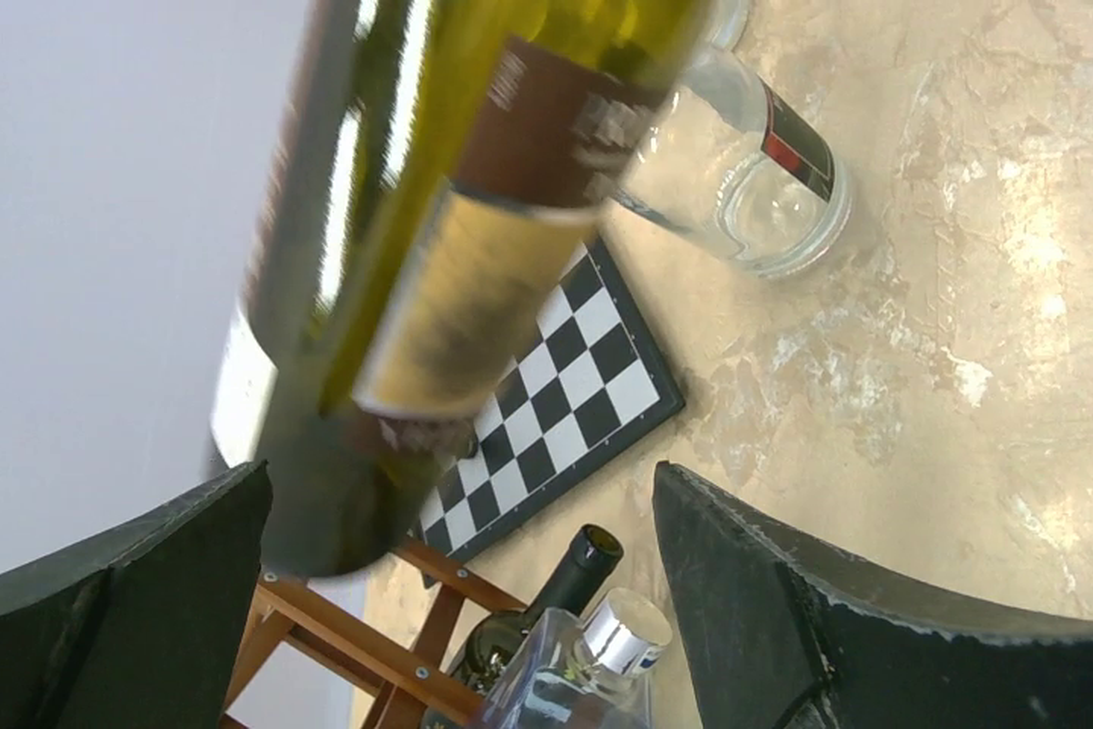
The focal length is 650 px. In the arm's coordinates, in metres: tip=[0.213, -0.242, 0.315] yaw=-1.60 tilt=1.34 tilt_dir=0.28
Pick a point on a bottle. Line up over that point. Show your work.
Bottle: at (474, 105)
Where the gripper would land: (933, 548)
Error right in the picture: about 0.036 m, ignoring height (the point only appears left of the landing spot because of the viewpoint)
Error up in the picture: about 0.066 m
Picture right, in the arm's axes = (cos(yaw), sin(yaw)) = (cos(-1.60), sin(-1.60)) = (-0.029, -1.000)
Picture up, in the arm's axes = (-sin(yaw), cos(yaw)) = (1.000, -0.029)
Move = error right * picture right + error up * picture up = 0.036 * (-0.029, -1.000) + 0.066 * (1.000, -0.029) = (0.065, -0.038) m
New position = tip + move = (0.213, -0.242) + (0.065, -0.038) = (0.278, -0.280) m
Length of the move = sqrt(0.065^2 + (-0.038)^2) = 0.075 m
Lined up before moving (within 0.02 m)? 0.075 >= 0.02, so no
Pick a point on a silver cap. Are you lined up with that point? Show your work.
Silver cap: at (626, 626)
Where the gripper would land: (933, 548)
Error right in the picture: about -0.074 m
Error up in the picture: about -0.036 m
Picture right, in the arm's axes = (cos(yaw), sin(yaw)) = (cos(-1.60), sin(-1.60)) = (-0.029, -1.000)
Picture up, in the arm's axes = (-sin(yaw), cos(yaw)) = (1.000, -0.029)
Move = error right * picture right + error up * picture up = -0.074 * (-0.029, -1.000) + (-0.036) * (1.000, -0.029) = (-0.034, 0.075) m
New position = tip + move = (0.213, -0.242) + (-0.034, 0.075) = (0.179, -0.167) m
Length of the move = sqrt((-0.034)^2 + 0.075^2) = 0.082 m
Lined up (within 0.02 m)? 0.082 >= 0.02, so no
